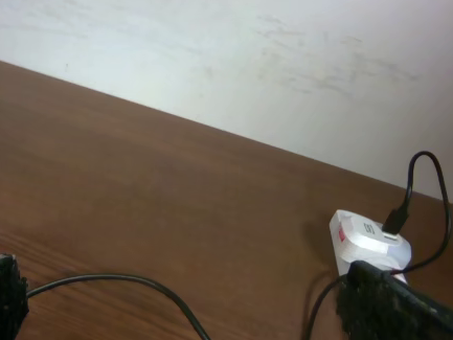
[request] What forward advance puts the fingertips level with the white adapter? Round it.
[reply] Looks like 20 centimetres.
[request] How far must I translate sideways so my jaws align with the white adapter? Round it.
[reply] Close to 17 centimetres to the right.
